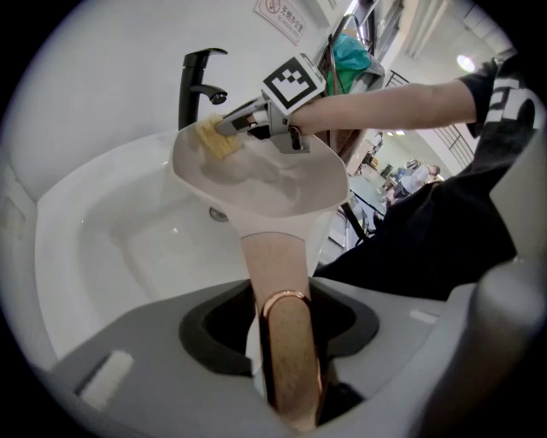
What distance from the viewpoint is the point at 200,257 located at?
0.784 feet

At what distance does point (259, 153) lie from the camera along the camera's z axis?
284 mm

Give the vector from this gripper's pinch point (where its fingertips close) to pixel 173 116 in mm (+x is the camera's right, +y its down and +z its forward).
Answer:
(-256, -300, 107)

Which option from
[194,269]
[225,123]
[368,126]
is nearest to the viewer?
[368,126]

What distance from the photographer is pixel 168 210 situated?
249 mm

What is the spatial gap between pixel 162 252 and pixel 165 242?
23mm

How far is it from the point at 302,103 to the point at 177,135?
7.46 inches

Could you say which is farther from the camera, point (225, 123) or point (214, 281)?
point (214, 281)

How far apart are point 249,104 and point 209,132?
94mm

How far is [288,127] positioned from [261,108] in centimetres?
4.8

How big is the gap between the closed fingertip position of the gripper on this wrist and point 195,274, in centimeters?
20.5

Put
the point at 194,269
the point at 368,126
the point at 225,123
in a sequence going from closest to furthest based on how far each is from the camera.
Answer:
the point at 368,126 < the point at 225,123 < the point at 194,269

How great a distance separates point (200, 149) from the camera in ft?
0.698

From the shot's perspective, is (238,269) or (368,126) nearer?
(368,126)

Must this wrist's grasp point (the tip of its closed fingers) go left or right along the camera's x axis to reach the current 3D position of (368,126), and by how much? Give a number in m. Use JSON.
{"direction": "right", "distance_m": 0.135}

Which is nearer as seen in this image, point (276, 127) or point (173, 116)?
point (276, 127)

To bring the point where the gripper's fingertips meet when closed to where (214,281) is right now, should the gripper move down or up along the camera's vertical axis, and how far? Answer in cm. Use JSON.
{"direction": "down", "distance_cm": 7.3}

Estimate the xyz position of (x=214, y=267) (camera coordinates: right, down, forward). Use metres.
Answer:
(-0.123, 0.101, 0.239)

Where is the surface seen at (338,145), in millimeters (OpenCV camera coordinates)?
(277, -318, 487)

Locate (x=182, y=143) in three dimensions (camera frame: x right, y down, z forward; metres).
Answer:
(-0.149, -0.121, 0.165)

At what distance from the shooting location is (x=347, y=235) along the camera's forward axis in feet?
3.877

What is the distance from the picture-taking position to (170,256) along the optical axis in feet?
0.712

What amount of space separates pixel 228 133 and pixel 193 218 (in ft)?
0.666

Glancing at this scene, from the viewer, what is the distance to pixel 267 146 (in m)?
0.278

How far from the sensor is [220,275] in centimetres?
23.5

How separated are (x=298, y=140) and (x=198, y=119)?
0.306 m

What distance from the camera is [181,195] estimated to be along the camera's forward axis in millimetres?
263
